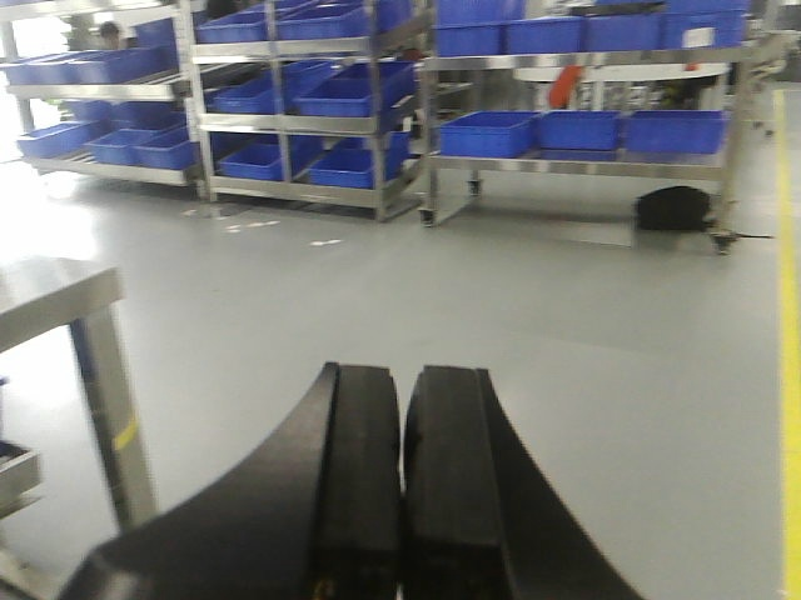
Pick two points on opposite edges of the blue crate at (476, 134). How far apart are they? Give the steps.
True size ≈ 52.1 cm
Endpoints: (441, 134), (536, 134)
Size in the image = 536 − 441 = 95 px
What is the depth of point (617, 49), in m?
2.804
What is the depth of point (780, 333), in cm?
199.5
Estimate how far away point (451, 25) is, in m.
2.979
